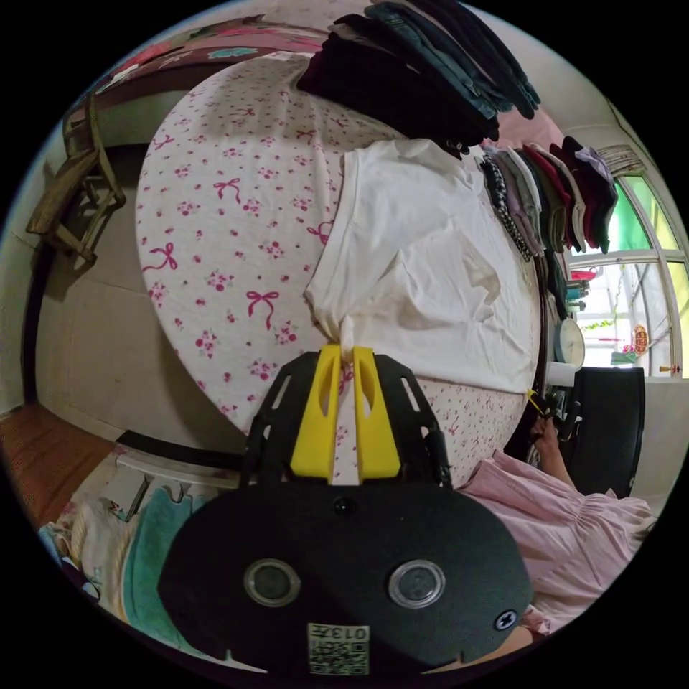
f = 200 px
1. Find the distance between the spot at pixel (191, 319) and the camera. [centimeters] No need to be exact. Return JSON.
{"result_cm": 15}
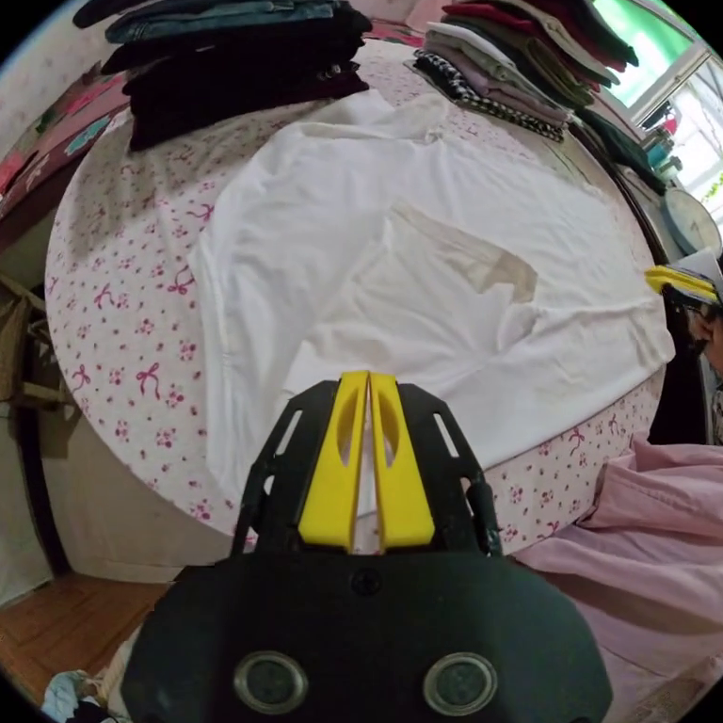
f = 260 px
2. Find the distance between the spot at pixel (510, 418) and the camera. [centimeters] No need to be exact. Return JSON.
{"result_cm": 27}
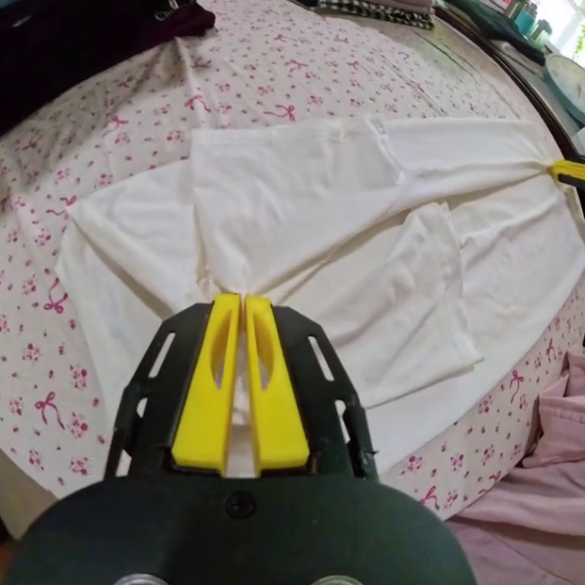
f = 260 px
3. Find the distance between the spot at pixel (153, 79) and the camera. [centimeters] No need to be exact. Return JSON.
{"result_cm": 27}
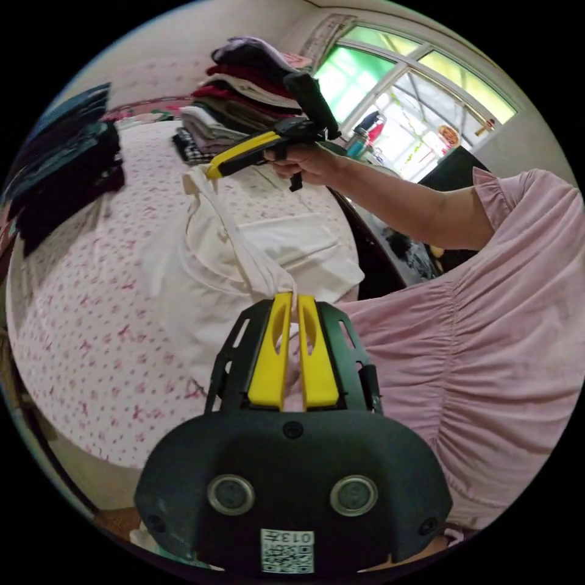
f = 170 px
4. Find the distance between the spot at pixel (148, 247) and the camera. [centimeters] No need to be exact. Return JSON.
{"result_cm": 31}
